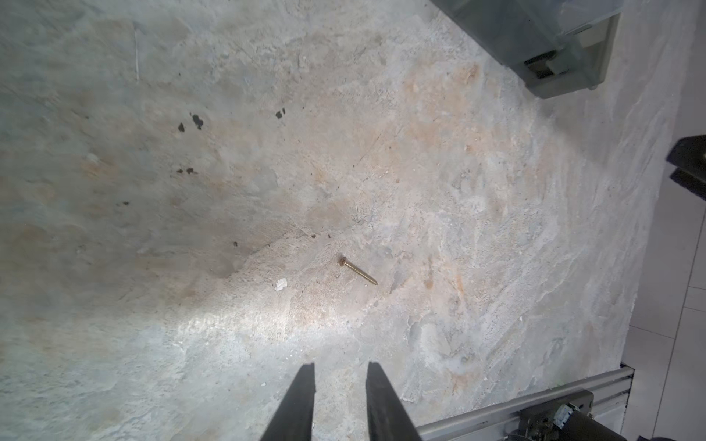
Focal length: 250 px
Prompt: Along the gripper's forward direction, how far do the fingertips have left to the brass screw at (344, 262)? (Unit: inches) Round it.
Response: 4 in

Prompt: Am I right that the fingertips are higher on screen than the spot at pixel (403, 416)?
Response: yes

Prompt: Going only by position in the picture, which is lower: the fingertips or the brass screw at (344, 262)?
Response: the fingertips

